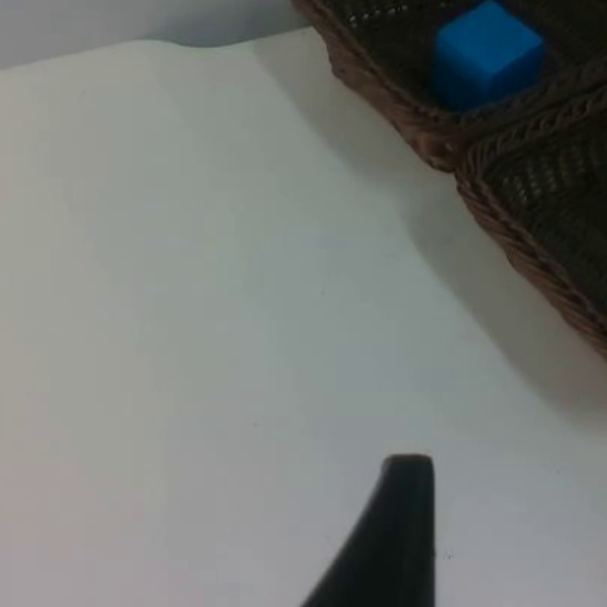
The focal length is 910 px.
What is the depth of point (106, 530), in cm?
43.5
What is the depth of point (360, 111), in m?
0.633
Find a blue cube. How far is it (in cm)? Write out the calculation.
Location: (488, 58)
Endpoints: (435, 80), (533, 31)
Size in pixels = sqrt((533 - 435)^2 + (80 - 31)^2) = 110 px
Actual size: about 7.0 cm
Depth = focal length * actual size / size in pixels = 910 * 7.0 / 110 = 57.9 cm
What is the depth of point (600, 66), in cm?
56.6
